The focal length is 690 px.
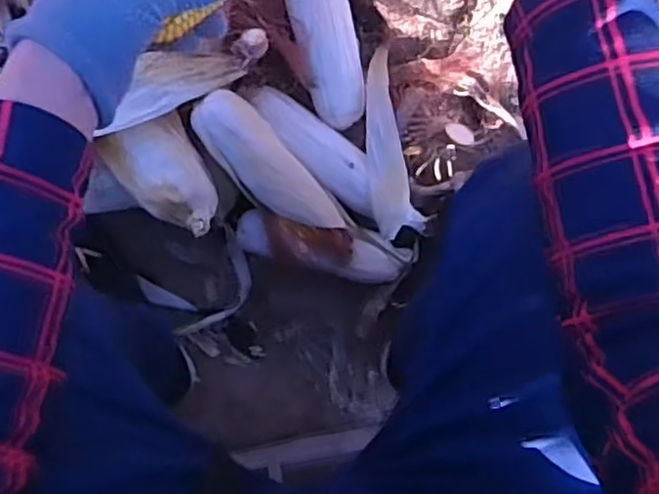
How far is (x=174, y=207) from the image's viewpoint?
640 millimetres

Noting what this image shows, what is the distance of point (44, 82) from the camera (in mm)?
322

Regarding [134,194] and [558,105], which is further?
[134,194]

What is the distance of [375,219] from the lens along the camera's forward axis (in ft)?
2.32

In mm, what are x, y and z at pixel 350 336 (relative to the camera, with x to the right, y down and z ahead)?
(24, 100, 775)

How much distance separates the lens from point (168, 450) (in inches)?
16.61

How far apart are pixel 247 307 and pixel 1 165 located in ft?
1.58

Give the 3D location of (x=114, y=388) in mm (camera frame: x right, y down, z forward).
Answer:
(-127, 84, 416)

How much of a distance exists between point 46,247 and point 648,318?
0.887 feet

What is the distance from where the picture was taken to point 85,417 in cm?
40.0

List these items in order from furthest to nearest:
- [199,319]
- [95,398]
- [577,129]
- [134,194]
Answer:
[199,319] → [134,194] → [95,398] → [577,129]

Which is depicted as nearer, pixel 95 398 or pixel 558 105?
pixel 558 105

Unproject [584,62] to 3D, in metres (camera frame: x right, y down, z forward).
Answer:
(0.121, -0.088, 0.324)

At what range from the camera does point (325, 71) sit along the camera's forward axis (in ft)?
2.20

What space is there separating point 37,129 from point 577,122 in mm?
251

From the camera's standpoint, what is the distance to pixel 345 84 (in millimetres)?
674

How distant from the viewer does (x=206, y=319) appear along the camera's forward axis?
76.0 centimetres

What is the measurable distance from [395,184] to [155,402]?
0.35m

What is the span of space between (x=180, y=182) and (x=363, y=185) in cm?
18.1

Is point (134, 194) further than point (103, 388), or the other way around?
point (134, 194)

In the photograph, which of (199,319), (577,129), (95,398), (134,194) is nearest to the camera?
(577,129)

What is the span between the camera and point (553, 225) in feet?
1.12

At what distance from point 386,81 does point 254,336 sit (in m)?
0.31
